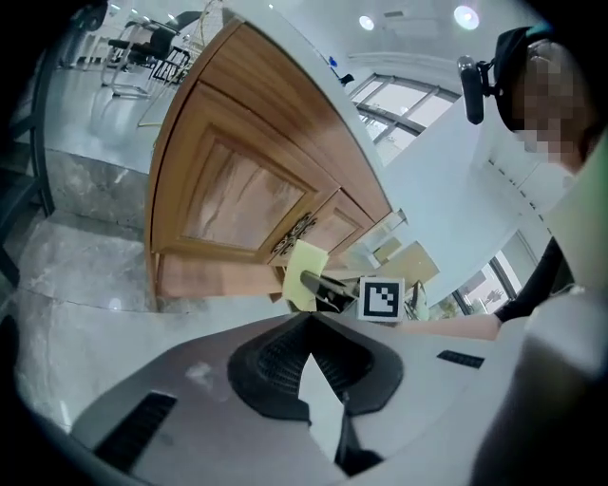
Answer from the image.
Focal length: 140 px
The depth of the point at (198, 327) minus the depth of the point at (332, 371) comes out to 35 centimetres.
The depth of the point at (396, 141) minus the depth of the point at (237, 340) comes out to 250 centimetres.
The depth of the point at (399, 124) minus the depth of the point at (256, 246) comes out to 219 centimetres.
The estimated distance from the point at (399, 124) to the point at (356, 292) is 428 centimetres.
